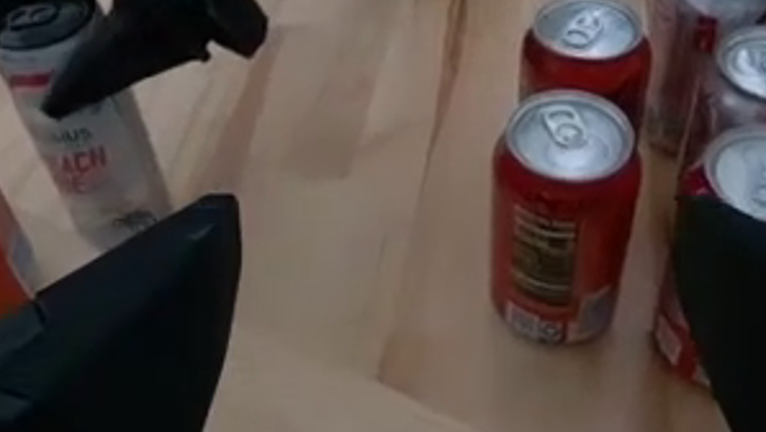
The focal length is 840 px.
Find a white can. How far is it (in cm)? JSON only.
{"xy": [93, 147], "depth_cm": 41.9}
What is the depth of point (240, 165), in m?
0.53
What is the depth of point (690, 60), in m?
0.45
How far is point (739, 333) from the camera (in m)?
0.09
